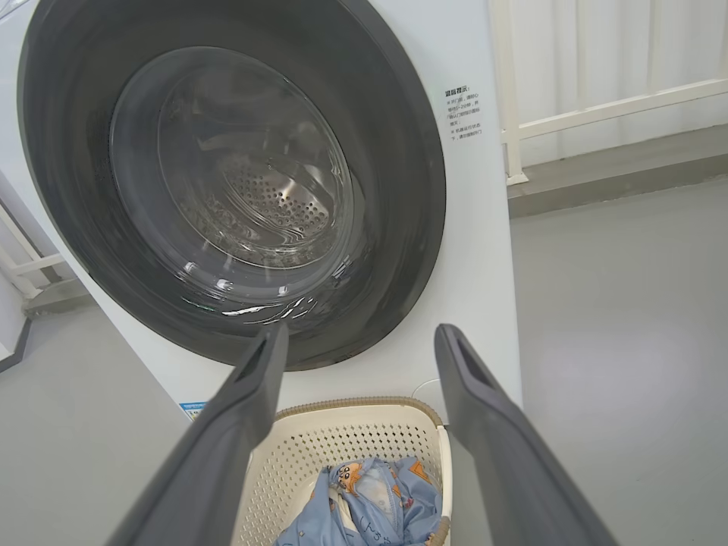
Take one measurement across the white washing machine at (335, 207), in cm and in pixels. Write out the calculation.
Real span: about 57.8 cm
Opposite edges: (28, 207), (506, 207)
Span in pixels = 506 - 28 = 478 px
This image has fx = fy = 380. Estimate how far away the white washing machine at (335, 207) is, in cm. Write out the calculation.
Depth = focal length * real span / span in pixels = 380 * 57.8 / 478 = 45.9 cm
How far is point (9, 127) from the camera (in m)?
0.416
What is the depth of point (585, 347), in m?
0.658
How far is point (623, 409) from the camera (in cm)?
54.0
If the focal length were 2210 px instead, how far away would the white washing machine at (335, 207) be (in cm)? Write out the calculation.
Depth = focal length * real span / span in pixels = 2210 * 57.8 / 478 = 267.2 cm
